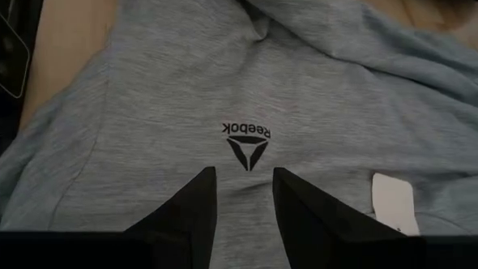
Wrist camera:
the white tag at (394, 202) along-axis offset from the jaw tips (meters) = 0.092
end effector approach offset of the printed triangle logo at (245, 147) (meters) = 0.098
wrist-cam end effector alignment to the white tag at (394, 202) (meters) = 0.139 right and 0.080 down
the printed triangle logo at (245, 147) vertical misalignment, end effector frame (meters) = 0.030 down
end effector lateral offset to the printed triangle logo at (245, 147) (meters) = 0.010 right
